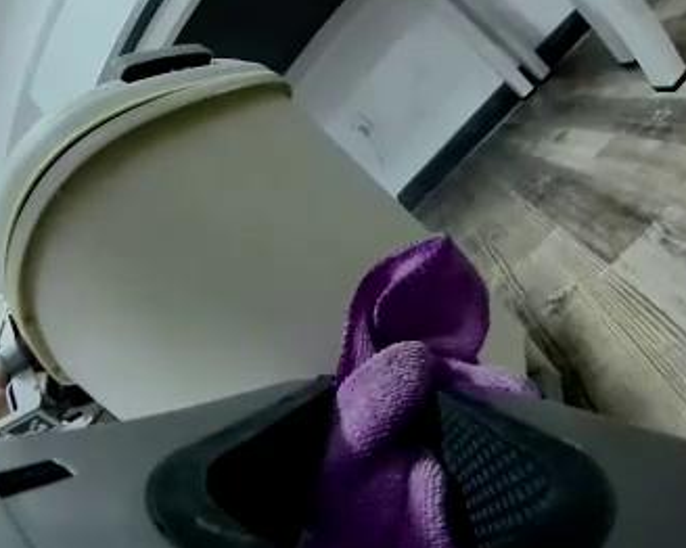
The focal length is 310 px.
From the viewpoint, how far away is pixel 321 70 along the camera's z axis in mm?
1035

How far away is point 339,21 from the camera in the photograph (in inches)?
36.71

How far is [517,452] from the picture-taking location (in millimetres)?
60

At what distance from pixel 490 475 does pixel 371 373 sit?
44mm

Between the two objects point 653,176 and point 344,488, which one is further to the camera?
point 653,176

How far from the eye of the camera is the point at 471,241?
647 millimetres

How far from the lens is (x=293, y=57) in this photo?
985 mm

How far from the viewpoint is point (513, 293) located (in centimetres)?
42.9

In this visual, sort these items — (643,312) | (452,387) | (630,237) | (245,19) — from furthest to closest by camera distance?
1. (245,19)
2. (630,237)
3. (643,312)
4. (452,387)

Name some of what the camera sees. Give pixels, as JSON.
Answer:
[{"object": "purple cloth", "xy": [413, 314]}]

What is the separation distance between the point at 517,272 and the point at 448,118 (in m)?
0.852

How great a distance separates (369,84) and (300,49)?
286mm

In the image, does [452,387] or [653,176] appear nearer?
[452,387]

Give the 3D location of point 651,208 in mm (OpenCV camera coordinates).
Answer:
(368, -68, 271)

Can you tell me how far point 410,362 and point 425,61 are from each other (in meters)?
1.212

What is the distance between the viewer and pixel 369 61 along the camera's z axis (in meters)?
0.998

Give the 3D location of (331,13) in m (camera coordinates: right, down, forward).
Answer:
(-0.063, -0.906, 0.894)

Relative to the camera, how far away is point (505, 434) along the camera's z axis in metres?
0.065
